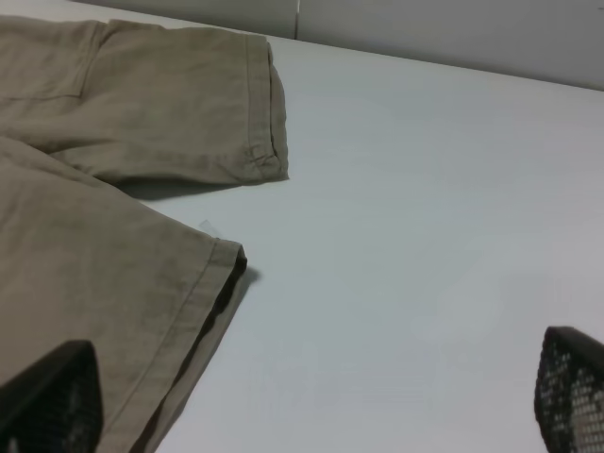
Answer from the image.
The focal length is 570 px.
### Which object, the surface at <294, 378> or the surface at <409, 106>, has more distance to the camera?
surface at <409, 106>

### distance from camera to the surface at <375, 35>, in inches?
26.5

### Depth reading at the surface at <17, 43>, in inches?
22.7

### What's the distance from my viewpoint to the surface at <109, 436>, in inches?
13.7

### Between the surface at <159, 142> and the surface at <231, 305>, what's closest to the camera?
surface at <231, 305>

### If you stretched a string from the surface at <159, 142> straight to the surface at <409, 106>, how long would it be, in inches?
10.4

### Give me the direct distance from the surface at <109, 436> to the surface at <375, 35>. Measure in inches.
20.6

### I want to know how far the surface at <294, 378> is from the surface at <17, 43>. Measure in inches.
17.5

